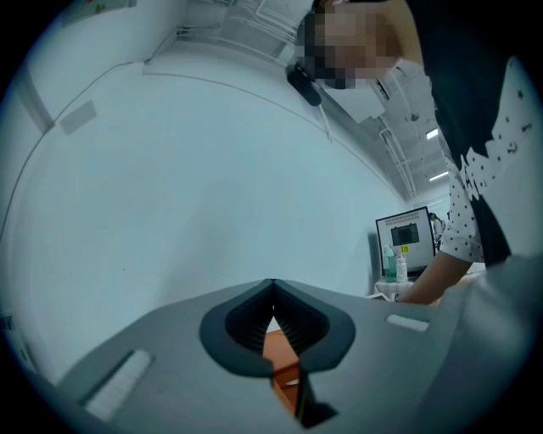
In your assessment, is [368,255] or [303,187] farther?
[368,255]

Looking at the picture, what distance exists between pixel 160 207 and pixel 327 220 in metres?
0.787

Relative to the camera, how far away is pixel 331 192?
824 mm

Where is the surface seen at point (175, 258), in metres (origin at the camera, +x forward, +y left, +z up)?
(0.331, 0.297, -0.130)

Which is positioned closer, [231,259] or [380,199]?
[231,259]

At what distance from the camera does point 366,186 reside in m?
1.281

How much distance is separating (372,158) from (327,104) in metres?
1.330

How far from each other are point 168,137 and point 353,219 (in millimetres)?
1220

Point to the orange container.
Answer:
(282, 359)

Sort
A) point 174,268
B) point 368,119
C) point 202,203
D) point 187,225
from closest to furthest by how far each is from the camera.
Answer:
1. point 174,268
2. point 187,225
3. point 202,203
4. point 368,119

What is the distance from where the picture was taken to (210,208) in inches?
16.87

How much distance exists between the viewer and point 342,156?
3.715 ft

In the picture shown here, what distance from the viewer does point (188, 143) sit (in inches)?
17.22

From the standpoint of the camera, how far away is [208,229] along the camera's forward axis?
407mm

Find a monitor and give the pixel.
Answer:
(410, 238)

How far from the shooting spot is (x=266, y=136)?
0.668 meters

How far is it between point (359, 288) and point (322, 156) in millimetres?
1028

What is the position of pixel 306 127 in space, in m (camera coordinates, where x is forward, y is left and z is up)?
(0.938, -0.296, 0.760)

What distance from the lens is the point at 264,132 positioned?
0.666m
